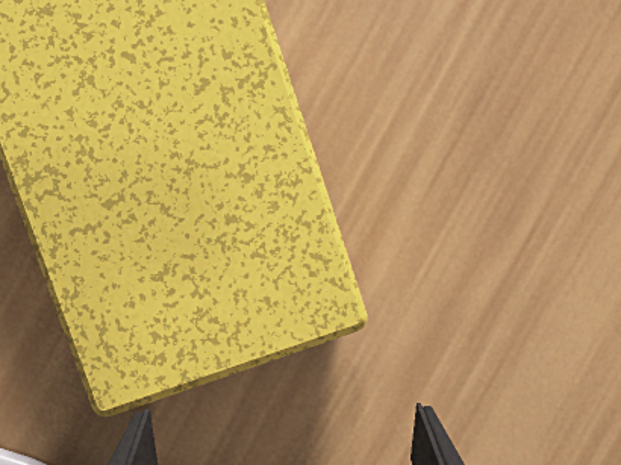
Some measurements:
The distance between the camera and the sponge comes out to 0.132 meters.
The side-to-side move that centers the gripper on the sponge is 0.029 meters to the left.
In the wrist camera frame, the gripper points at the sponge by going up.
